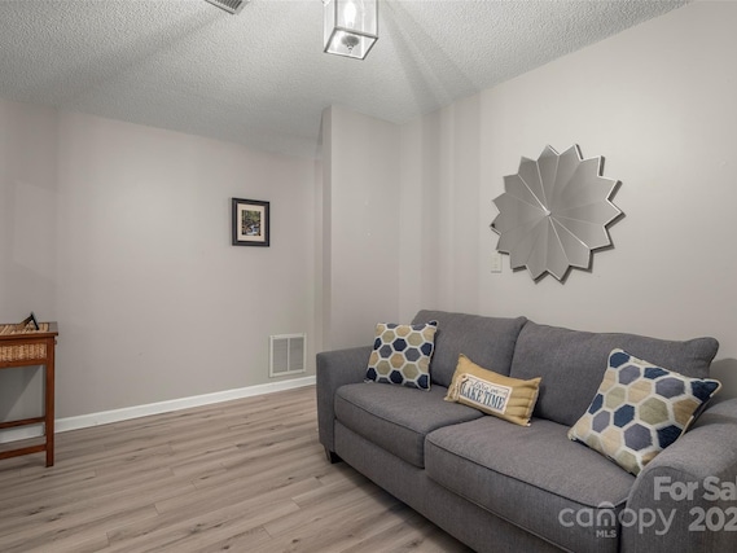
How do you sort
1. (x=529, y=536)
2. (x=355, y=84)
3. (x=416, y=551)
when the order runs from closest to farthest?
1. (x=529, y=536)
2. (x=416, y=551)
3. (x=355, y=84)

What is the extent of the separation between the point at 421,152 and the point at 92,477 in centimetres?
313

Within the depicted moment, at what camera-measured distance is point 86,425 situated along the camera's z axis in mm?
3142

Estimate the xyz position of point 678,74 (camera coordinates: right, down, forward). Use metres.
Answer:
(1.47, -0.96, 1.92)

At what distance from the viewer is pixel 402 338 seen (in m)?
2.61

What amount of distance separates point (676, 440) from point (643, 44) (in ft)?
6.22

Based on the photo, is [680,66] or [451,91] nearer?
[680,66]

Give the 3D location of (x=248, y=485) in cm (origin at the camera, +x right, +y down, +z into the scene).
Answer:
(-68, 117, 229)

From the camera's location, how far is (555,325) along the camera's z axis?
241cm

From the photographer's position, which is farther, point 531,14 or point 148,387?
point 148,387

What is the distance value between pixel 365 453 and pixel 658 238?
72.8 inches

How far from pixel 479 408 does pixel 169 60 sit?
2.61 metres

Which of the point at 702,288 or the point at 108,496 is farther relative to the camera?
the point at 108,496

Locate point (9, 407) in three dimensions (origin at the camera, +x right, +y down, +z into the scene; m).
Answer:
(-2.51, 0.92, 2.88)

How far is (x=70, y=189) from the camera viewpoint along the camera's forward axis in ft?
10.2

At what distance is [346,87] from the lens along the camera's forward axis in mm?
2768

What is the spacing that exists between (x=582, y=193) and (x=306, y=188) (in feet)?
9.05

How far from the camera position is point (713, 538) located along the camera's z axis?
3.53 feet

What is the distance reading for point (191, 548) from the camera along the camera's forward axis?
1768 mm

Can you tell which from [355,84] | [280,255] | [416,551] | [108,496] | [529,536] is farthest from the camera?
[280,255]

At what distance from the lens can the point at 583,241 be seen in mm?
2240

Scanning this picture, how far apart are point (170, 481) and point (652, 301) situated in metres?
2.77

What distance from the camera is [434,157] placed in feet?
10.5
